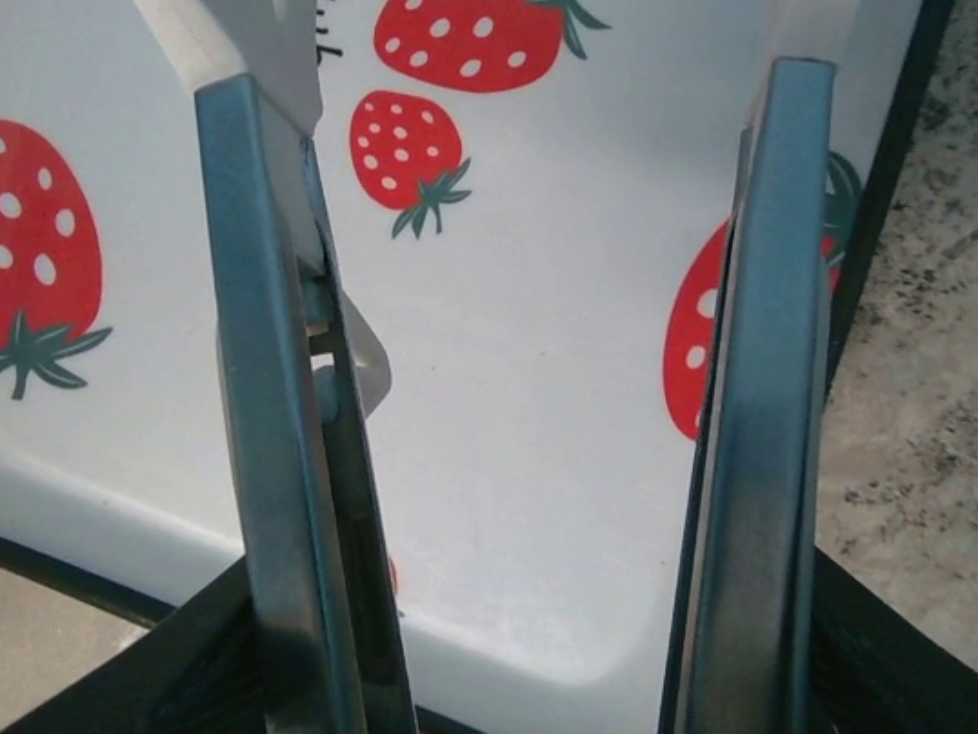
Q: How far past the fingertips, in the pointing direction, is the strawberry tray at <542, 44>? No need to be exact. Don't use digits.
A: fourteen centimetres
Q: how far is the strawberry tray off the gripper line vertically in the hand cam
No need to be exact. Don't use digits.
A: up: four centimetres
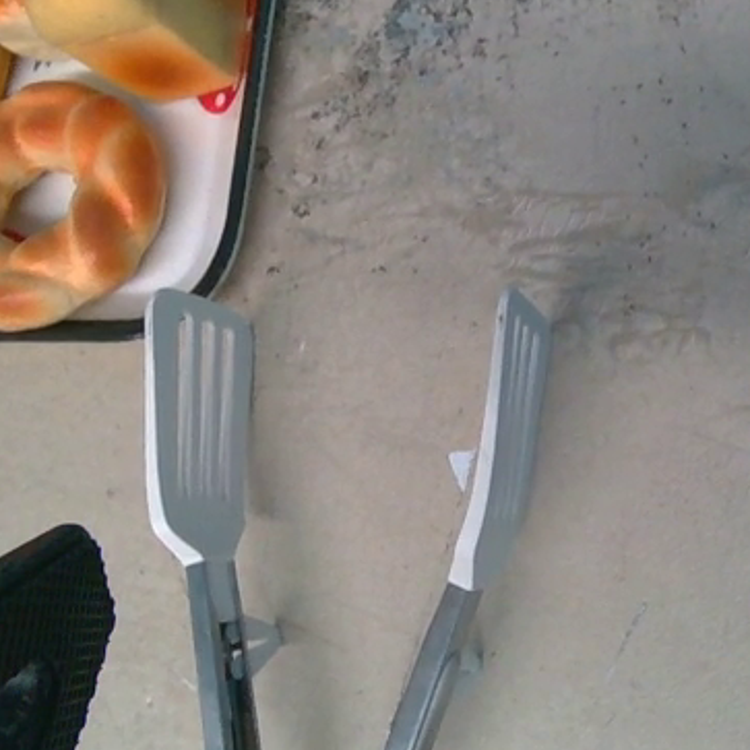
Q: How far past the fingertips, in the pointing direction, is the doughnut at <73, 129>? No need to be exact. Don't use digits.
A: twenty-four centimetres
